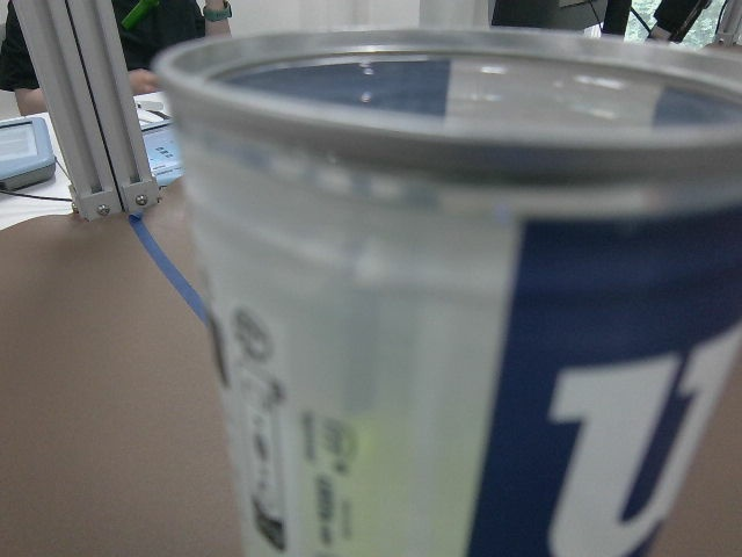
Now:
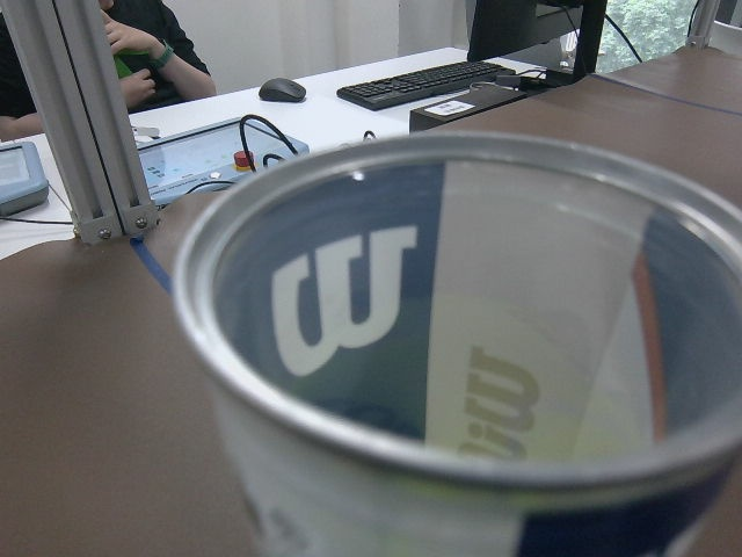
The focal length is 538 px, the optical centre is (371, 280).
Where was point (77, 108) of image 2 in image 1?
[77, 77]
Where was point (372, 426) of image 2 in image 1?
hidden
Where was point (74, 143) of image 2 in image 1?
[74, 114]
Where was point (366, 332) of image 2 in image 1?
hidden
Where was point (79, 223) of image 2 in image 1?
[77, 197]
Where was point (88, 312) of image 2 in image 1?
[81, 288]
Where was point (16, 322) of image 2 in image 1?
[7, 295]
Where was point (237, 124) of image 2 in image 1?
hidden
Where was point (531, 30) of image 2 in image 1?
[553, 21]
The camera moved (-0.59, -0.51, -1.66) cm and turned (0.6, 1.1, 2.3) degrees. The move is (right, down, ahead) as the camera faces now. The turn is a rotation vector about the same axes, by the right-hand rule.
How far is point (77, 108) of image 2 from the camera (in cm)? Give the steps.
Match in image 1: (77, 77)
Lens distortion: small
Corrected for the turn = (77, 77) rotated by (-0.6, -1.1, -2.3) degrees = (57, 93)
Shift in x = 57 - 77 = -20 px
Pixels from centre = 57 - 371 = -314 px
Depth = (focal length * move right - pixels from centre * move ahead) / shift = (538 * (-0.59) - (-314) * (-1.66)) / (-20) = (-317.42 - 521.24) / (-20) = -838.66 / (-20) = 41.9 cm
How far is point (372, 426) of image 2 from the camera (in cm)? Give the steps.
Match in image 1: hidden, so can't triangulate
Estimated depth ~ 17.1 cm
